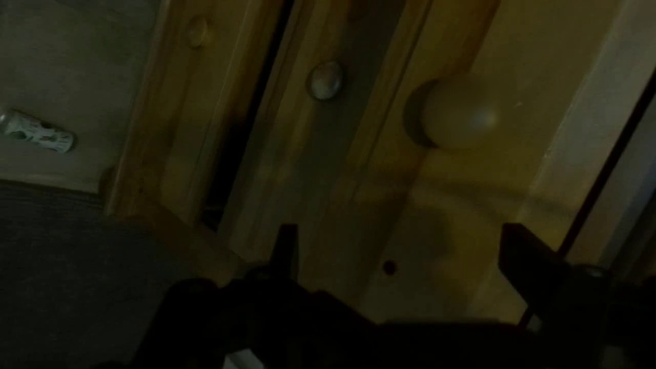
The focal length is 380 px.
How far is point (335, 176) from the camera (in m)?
0.437
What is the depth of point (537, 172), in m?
0.206
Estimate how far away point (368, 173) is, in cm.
26.4
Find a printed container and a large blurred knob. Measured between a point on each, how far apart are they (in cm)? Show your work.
Printed container: pixel (38, 131), depth ≈ 63.2 cm
Large blurred knob: pixel (461, 115), depth ≈ 21.1 cm
Offset in the image plane ≈ 56.5 cm
Depth offset = 63.2 - 21.1 = 42.1 cm
Straight-line distance = √(offset in the image plane² + depth offset²) = √(56.5² + 42.1²) = 70.5 cm
